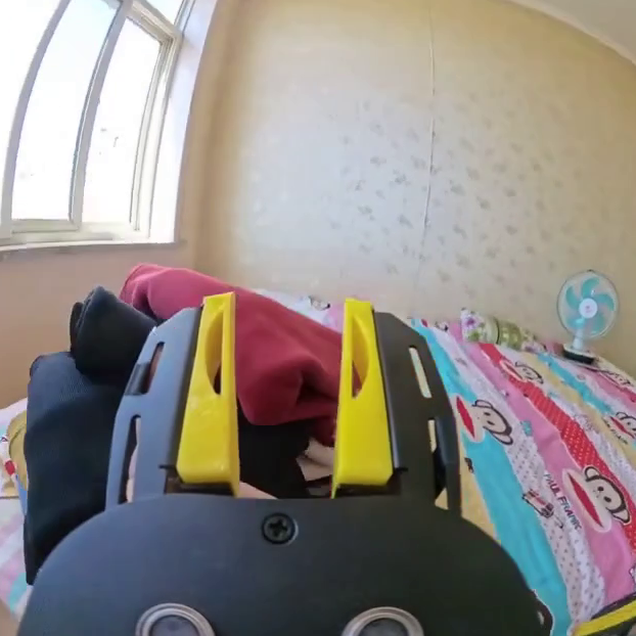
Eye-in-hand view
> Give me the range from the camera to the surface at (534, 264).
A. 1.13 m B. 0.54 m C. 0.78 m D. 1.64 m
D. 1.64 m
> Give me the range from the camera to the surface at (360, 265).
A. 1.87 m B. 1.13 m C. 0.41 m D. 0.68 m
A. 1.87 m
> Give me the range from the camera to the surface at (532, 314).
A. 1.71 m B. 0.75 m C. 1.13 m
A. 1.71 m
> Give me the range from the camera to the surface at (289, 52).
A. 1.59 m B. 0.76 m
A. 1.59 m
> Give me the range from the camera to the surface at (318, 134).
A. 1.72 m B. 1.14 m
A. 1.72 m
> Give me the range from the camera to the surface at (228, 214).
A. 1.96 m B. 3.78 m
A. 1.96 m
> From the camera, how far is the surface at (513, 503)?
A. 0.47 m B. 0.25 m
A. 0.47 m
